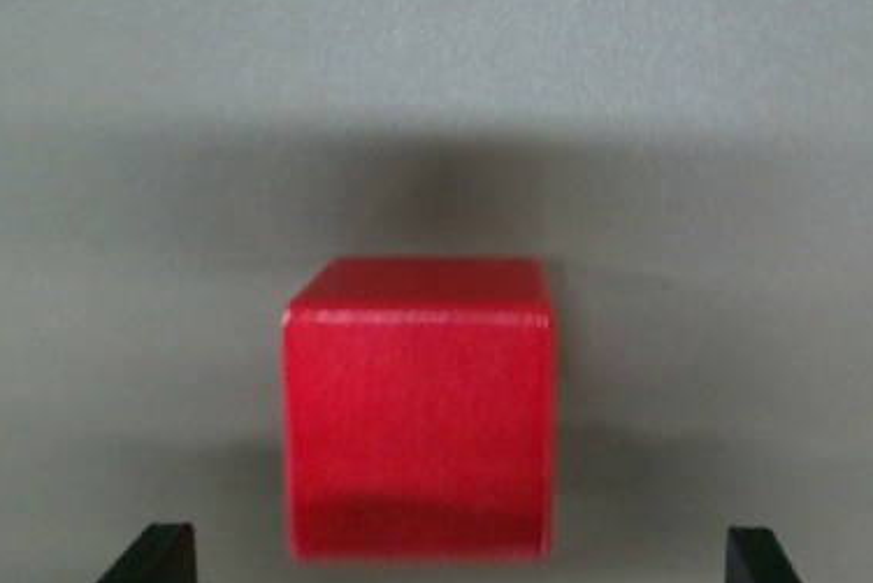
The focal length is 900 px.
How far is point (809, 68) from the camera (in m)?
0.210
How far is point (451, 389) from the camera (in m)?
0.165
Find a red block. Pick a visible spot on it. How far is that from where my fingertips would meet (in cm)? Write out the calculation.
Where the fingertips would meet: at (463, 547), depth: about 16.4 cm
Red block: at (416, 361), depth: about 16.4 cm
Forward = object depth - fingertip depth = 16.4 - 16.4 = 0.0 cm
Right of the fingertips: about -0.9 cm
Down from the fingertips: about -3.4 cm
Straight-line distance = sqrt(forward^2 + right^2 + down^2) = sqrt(0.0^2 + (-0.9)^2 + (-3.4)^2) = 3.5 cm
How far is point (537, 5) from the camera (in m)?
0.206
